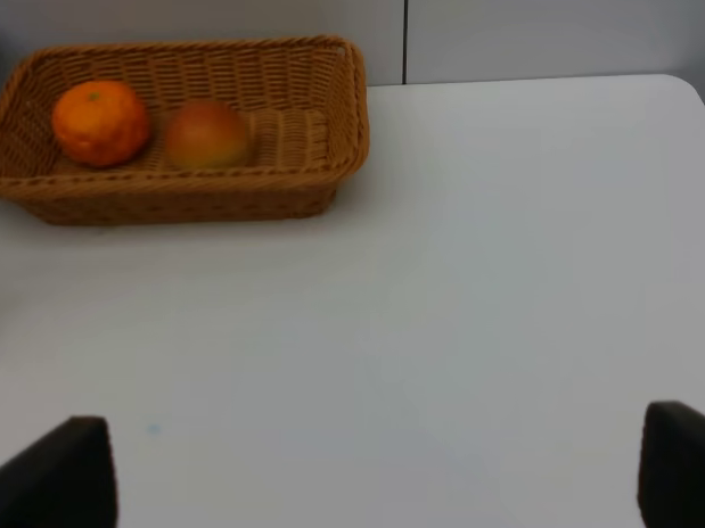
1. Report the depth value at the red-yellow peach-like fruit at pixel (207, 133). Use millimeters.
512 millimeters
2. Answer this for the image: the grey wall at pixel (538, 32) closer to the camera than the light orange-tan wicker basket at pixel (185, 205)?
Nope
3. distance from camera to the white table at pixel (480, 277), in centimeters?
47.9 centimeters
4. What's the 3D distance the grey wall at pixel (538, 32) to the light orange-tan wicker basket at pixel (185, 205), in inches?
13.5 inches
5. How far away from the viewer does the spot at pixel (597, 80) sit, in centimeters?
63.8 centimeters
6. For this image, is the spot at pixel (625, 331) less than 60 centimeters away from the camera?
Yep
